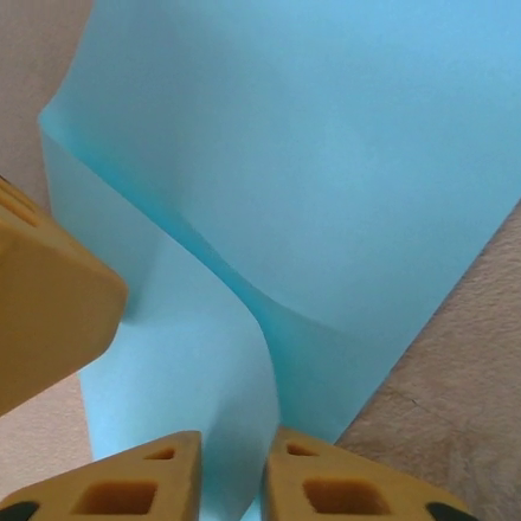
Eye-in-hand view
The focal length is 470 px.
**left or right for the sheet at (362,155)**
Right, no doubt.

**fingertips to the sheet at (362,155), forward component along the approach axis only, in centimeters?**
Approximately 1.7 centimeters.

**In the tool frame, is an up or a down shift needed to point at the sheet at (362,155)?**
The gripper should go up.

